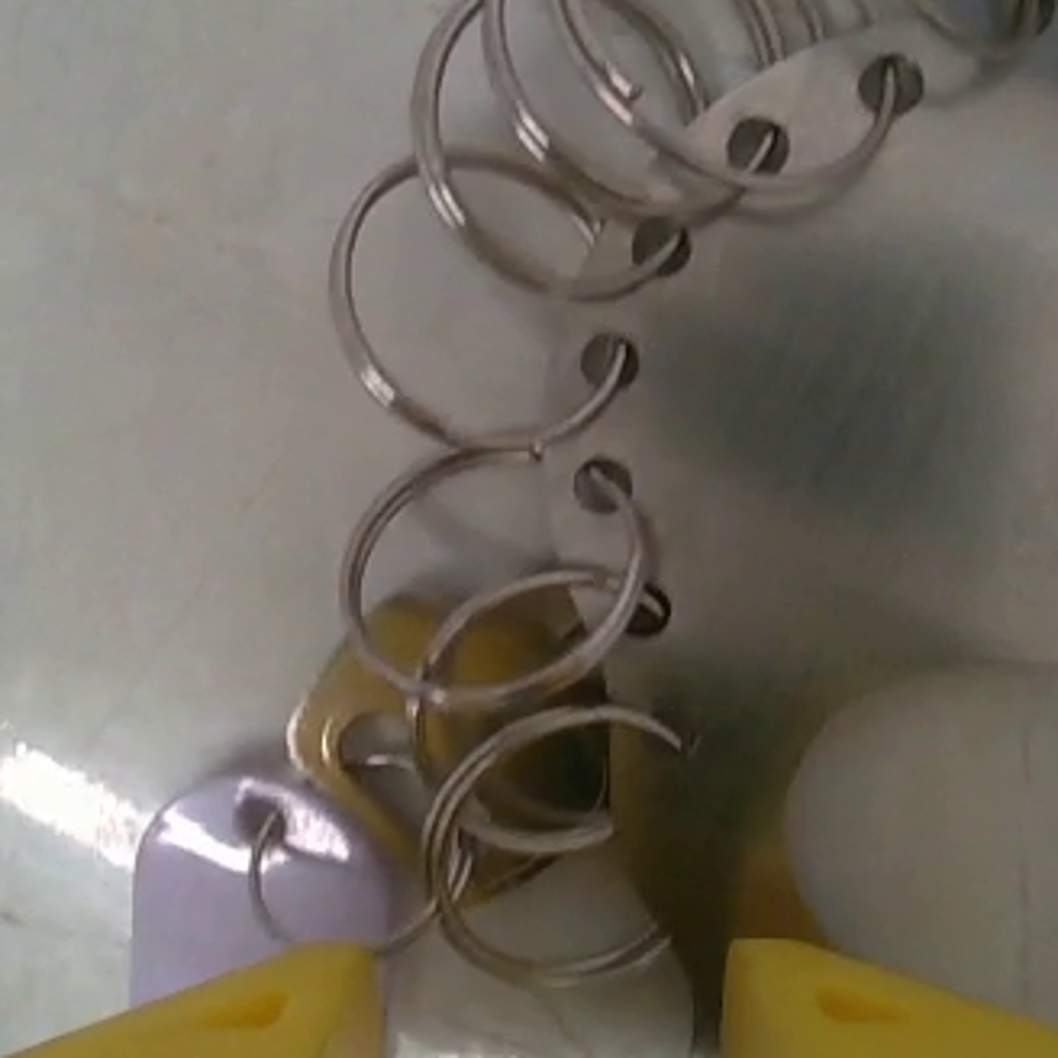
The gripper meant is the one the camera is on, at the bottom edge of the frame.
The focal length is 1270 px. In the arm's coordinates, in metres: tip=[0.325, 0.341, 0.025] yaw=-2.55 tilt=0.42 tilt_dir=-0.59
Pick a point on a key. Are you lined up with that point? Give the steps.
Key: at (237, 882)
Spot straight below the gripper: (568, 949)
Offset right in the image ≈ -0.029 m
Offset up in the image ≈ 0.004 m
Image right, in the arm's axes = (cos(yaw), sin(yaw)) = (cos(-2.55), sin(-2.55)) = (-0.830, -0.558)
Image up, in the arm's axes = (-sin(yaw), cos(yaw)) = (0.558, -0.830)
Move = offset right × image right + offset up × image up = -0.029 × (-0.830, -0.558) + 0.004 × (0.558, -0.830) = (0.026, 0.013) m
Goal = tip + move = (0.325, 0.341) + (0.026, 0.013) = (0.351, 0.354) m
Distance to move = √(0.026² + 0.013²) = 0.029 m
Lined up (within 0.02 m)? 0.029 ≥ 0.02, so no
